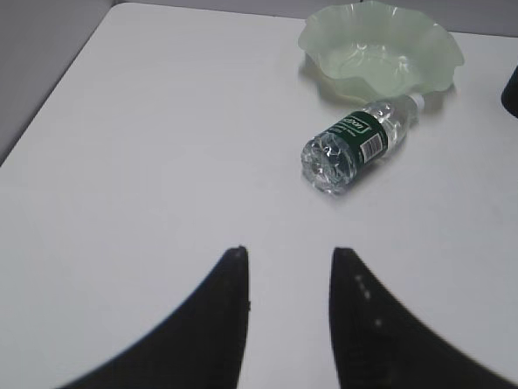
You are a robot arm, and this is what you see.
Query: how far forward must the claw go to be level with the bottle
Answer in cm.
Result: The bottle is 31.2cm ahead.
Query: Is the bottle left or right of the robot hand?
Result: Hmm, right.
